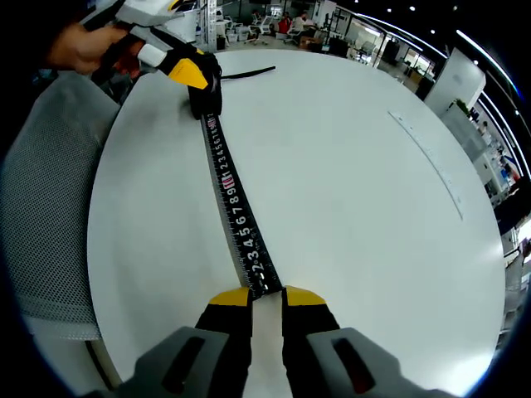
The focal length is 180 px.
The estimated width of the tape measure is 2.7 centimeters.
